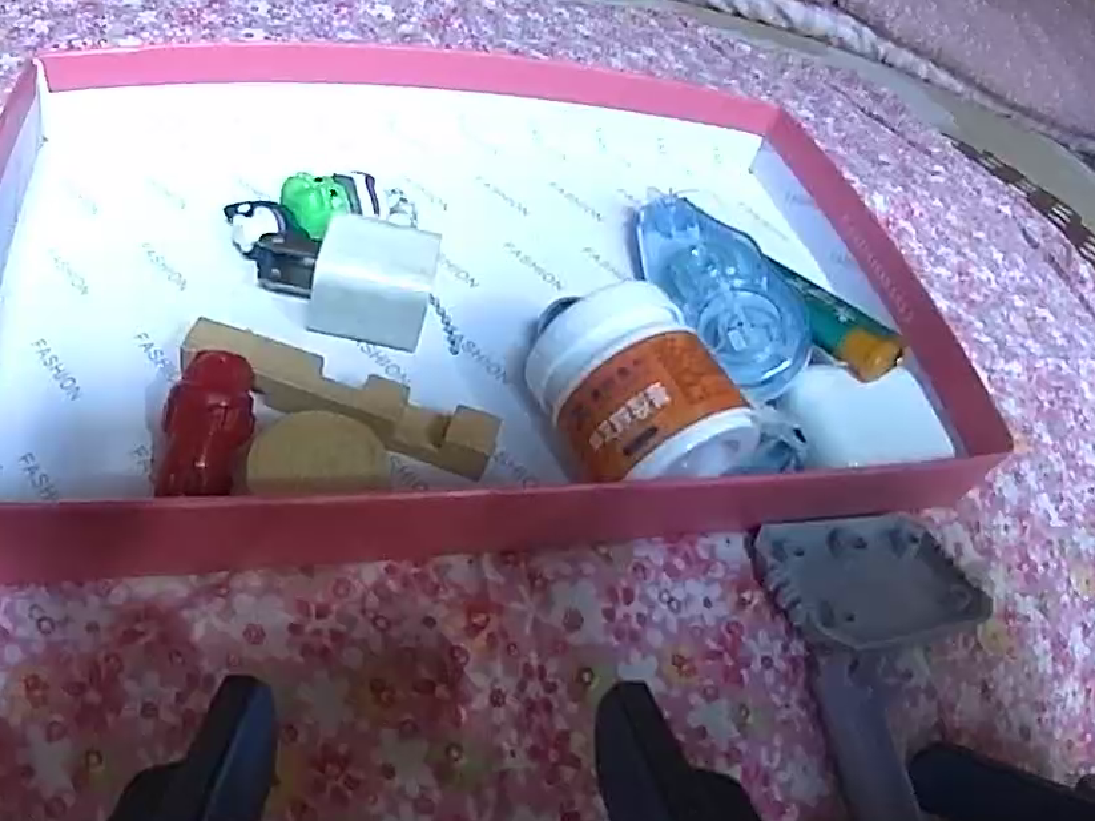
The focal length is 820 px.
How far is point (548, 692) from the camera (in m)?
0.17
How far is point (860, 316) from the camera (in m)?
0.21
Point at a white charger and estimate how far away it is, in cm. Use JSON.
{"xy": [378, 280], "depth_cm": 18.9}
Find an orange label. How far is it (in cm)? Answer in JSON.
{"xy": [644, 386], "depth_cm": 16.6}
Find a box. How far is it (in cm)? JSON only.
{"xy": [451, 532], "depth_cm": 16.7}
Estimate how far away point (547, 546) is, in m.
0.18
